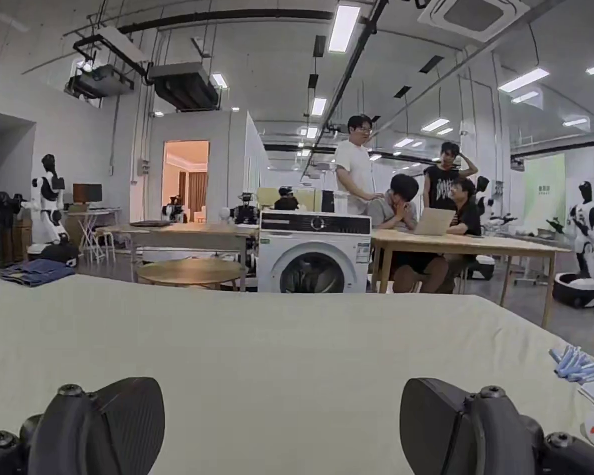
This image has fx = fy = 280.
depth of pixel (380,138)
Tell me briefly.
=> 8.35 m.
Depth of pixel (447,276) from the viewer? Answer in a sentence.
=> It's roughly 2.02 m from the lens.
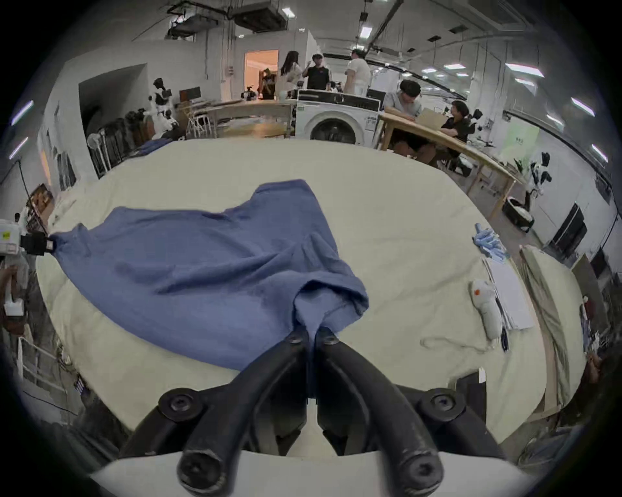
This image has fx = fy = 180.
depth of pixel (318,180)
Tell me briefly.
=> 0.51 m.
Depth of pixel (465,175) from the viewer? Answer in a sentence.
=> It's roughly 2.79 m from the lens.
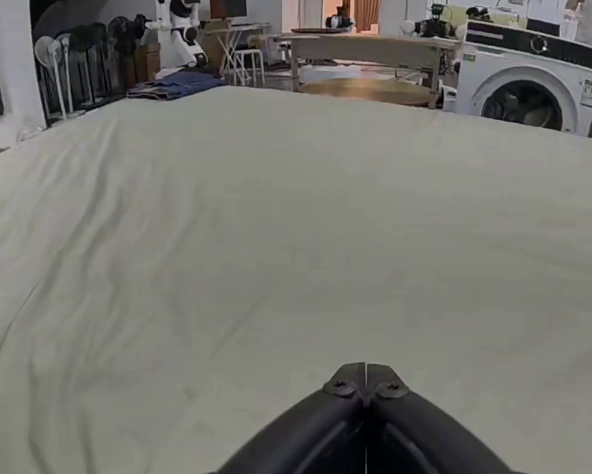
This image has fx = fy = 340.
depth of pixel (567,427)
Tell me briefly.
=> 0.15 m.
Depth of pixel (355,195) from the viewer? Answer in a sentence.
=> It's roughly 0.42 m from the lens.
